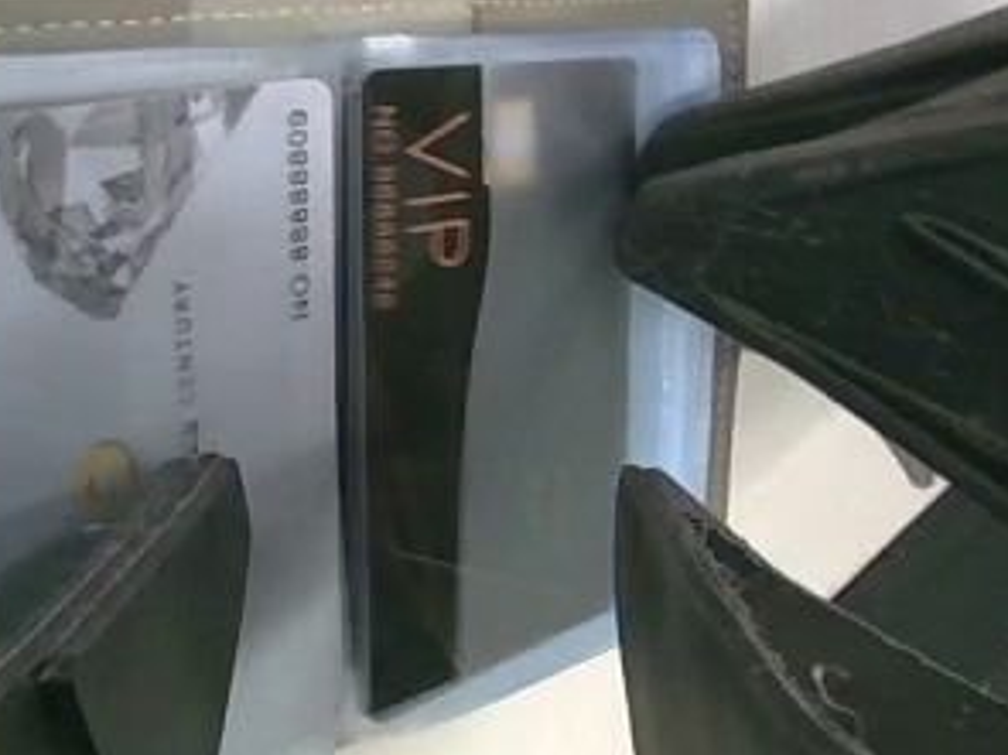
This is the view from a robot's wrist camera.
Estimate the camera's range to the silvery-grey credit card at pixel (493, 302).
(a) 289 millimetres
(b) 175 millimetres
(b)
